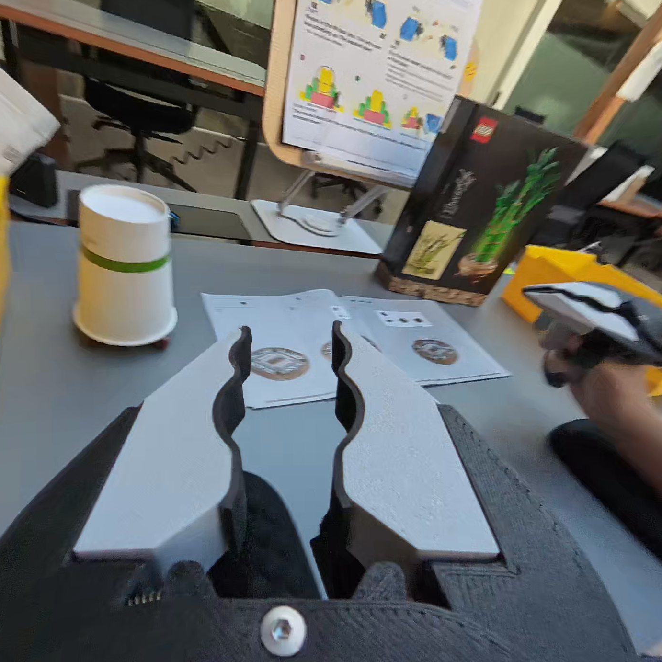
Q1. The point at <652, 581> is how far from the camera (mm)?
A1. 348 millimeters

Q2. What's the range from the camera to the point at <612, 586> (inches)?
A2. 12.9 inches

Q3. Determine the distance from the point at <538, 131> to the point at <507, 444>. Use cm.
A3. 39.7 centimeters

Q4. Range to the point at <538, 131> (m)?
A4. 0.543 meters

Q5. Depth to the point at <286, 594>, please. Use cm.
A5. 21.2 centimeters

